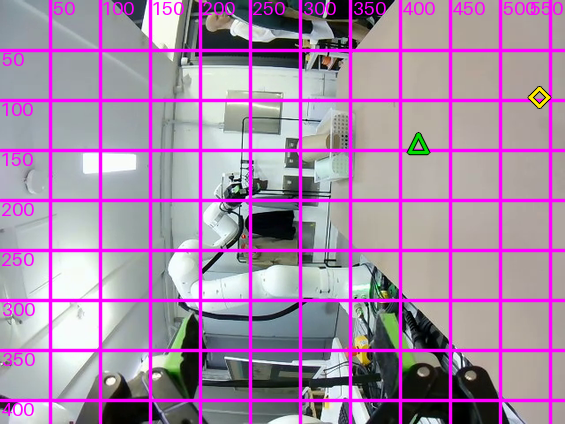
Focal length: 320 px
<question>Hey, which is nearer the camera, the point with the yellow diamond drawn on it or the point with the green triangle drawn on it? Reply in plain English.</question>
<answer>The closer one is the point with the yellow diamond drawn on it.</answer>
